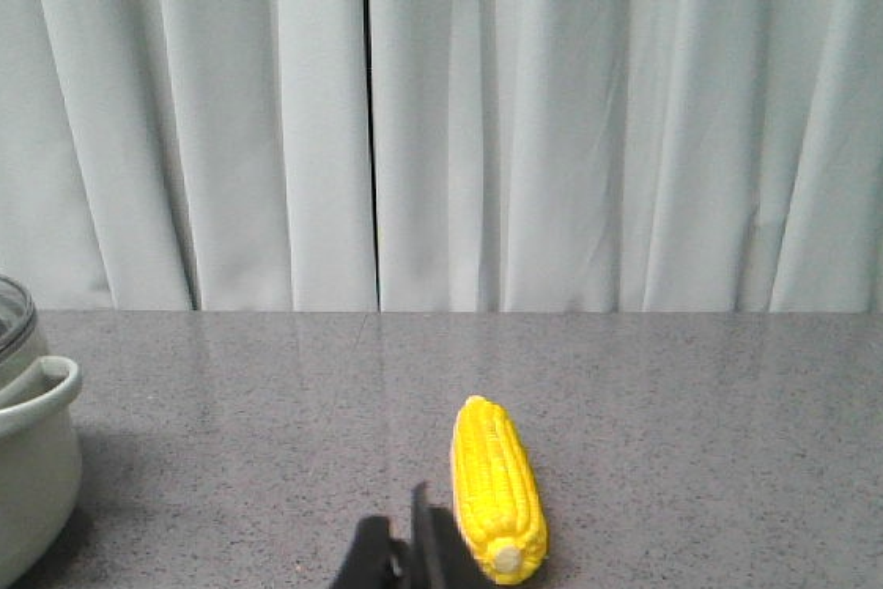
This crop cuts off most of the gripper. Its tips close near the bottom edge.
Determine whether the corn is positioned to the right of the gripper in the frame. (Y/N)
Y
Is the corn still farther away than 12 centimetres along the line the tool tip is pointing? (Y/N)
Y
